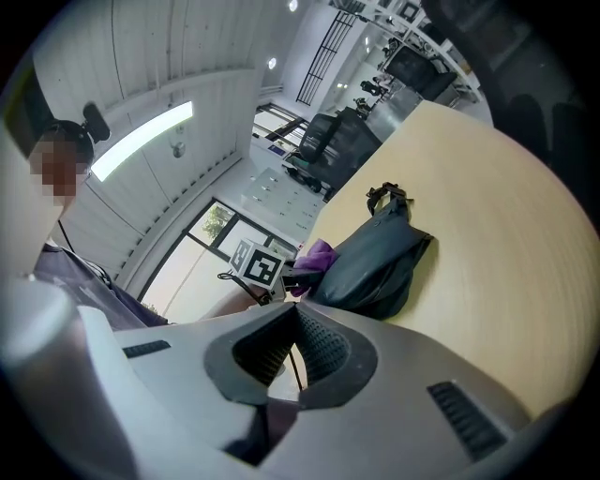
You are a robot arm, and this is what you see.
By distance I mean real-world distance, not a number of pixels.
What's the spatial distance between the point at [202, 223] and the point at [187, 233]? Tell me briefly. Looks like 1.3ft.
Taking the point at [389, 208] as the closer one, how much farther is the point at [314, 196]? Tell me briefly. It's 8.4ft farther away.
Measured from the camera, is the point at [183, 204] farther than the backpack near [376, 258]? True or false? true
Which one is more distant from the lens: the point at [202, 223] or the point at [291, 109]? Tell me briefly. The point at [291, 109], it's more distant.
